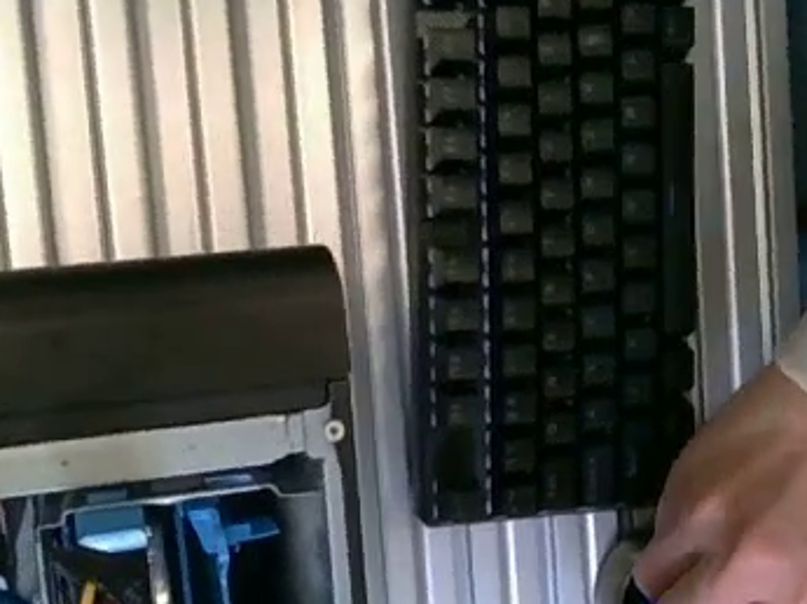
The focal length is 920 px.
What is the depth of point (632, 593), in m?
0.406
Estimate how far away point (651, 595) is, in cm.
38.8
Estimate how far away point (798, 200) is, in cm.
47.8
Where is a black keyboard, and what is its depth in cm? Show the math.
Location: (553, 242)
Edge pixels: (414, 154), (690, 153)
Apparent span = √((690 - 414)² + (154 - 153)²) = 276 px
Real span ≈ 11.8 cm
Depth = focal length × real span / apparent span = 920 × 11.8 / 276 = 39.3 cm
